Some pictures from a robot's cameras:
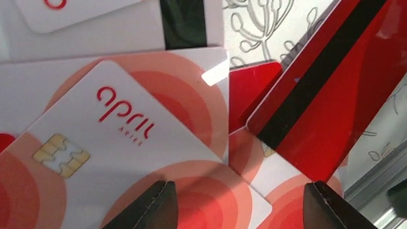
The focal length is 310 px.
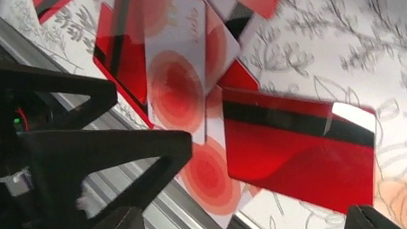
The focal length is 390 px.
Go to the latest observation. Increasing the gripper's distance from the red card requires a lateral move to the left.
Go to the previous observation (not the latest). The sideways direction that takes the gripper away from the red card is left.
